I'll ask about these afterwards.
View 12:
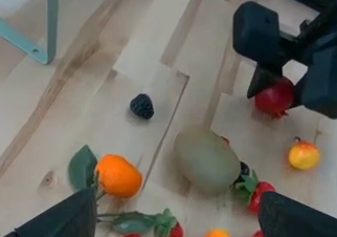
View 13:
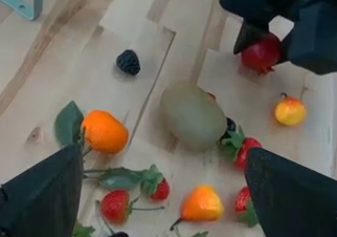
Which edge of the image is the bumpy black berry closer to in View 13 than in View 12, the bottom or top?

Top

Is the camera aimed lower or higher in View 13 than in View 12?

Lower

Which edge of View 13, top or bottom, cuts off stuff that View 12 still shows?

Top

